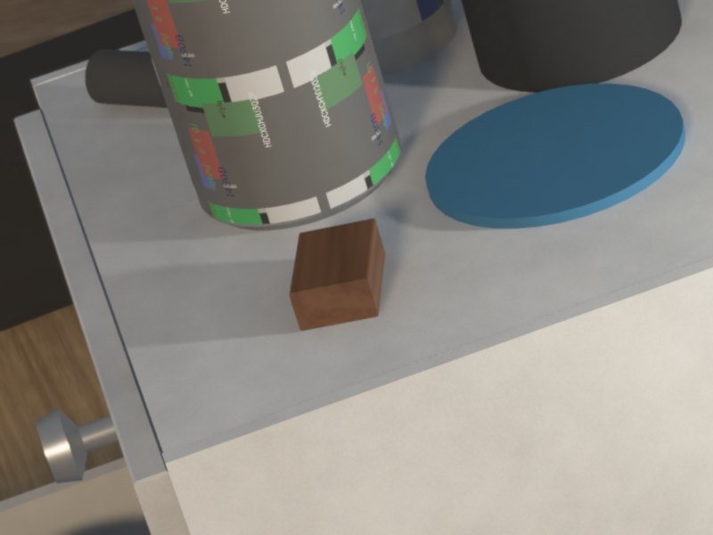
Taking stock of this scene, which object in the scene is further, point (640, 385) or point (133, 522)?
point (133, 522)

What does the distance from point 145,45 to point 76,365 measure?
41.5 cm

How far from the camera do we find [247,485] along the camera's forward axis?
87.5 centimetres

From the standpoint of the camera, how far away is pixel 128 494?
1211mm

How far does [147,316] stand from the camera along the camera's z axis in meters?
0.948

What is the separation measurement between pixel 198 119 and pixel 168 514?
0.147 meters

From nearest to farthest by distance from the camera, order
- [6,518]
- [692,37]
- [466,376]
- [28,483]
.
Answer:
[466,376], [692,37], [6,518], [28,483]

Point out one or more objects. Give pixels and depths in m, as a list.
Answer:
- coaster (555, 156): 0.962 m

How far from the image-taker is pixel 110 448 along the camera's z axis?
144.2 centimetres

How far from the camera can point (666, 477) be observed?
35.84 inches

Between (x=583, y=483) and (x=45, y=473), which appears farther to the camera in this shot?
(x=45, y=473)

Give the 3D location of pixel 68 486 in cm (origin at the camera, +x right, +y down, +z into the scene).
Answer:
(-12.2, 9.2, 120.3)

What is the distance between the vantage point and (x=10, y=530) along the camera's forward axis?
120.5cm

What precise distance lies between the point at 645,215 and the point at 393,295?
8.6cm

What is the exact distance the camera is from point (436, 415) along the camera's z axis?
0.880 m

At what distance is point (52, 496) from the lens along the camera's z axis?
1.202 metres

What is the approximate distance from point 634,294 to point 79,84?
0.324 m

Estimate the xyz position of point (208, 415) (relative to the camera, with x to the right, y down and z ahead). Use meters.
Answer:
(-0.046, 0.046, 0.884)
